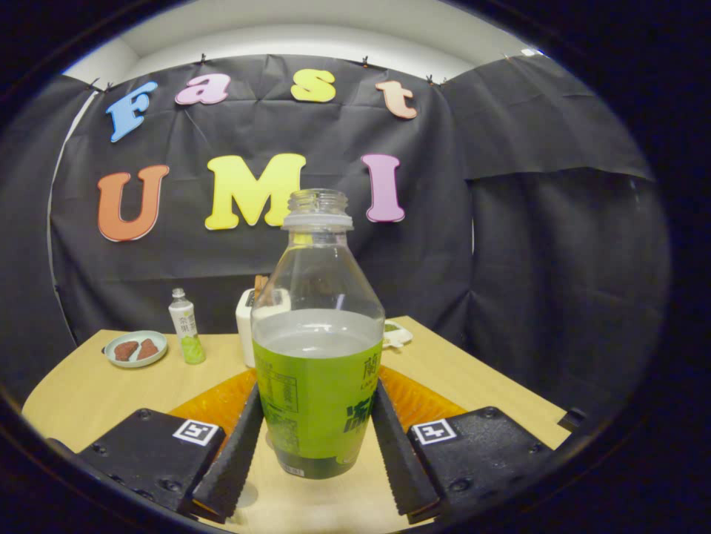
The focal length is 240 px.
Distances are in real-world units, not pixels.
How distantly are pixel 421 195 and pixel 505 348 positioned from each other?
2.791 ft

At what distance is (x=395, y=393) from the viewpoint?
0.105 m

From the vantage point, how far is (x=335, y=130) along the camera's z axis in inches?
30.61

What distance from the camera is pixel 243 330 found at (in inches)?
18.44

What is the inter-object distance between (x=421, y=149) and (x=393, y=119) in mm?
201

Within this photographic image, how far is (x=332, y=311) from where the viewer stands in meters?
0.093

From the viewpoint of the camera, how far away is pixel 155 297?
58.9 centimetres

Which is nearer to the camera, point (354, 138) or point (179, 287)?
point (179, 287)

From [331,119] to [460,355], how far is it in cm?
102.6

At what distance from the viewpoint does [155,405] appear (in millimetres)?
255

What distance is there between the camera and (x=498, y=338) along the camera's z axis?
2.930ft

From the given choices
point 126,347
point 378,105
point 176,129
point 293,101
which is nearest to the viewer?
point 126,347

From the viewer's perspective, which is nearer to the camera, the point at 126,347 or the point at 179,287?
the point at 126,347

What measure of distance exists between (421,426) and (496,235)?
1043 mm

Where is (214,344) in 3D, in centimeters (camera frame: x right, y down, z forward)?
(-40.8, 26.5, 57.9)

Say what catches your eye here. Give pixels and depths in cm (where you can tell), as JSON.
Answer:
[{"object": "plate", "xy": [135, 348], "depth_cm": 41.0}, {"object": "white cup", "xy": [245, 326]}, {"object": "small bottle", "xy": [185, 328], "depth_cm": 43.5}, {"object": "orange coaster", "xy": [218, 404], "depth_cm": 7.9}, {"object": "table", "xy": [84, 400]}]

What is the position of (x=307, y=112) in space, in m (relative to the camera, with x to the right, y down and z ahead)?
(-0.155, -0.692, 0.724)

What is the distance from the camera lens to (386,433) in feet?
0.260
